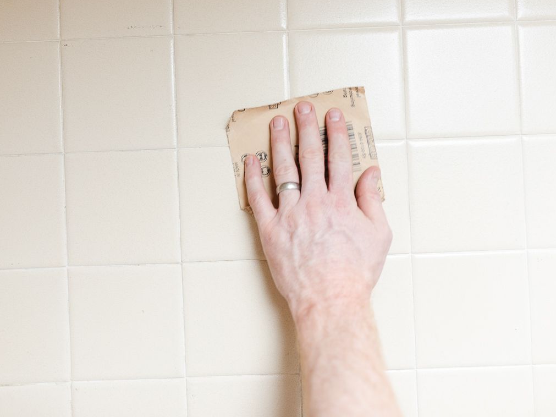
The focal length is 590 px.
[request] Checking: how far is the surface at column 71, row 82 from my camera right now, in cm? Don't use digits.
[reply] fifty-six centimetres
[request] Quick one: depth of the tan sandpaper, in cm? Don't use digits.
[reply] fifty-five centimetres
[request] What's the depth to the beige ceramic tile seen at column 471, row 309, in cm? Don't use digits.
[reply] fifty-six centimetres
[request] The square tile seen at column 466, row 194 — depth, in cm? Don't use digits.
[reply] fifty-six centimetres
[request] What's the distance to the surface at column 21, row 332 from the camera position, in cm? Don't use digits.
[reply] fifty-six centimetres
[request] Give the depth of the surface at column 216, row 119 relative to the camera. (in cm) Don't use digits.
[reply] fifty-six centimetres
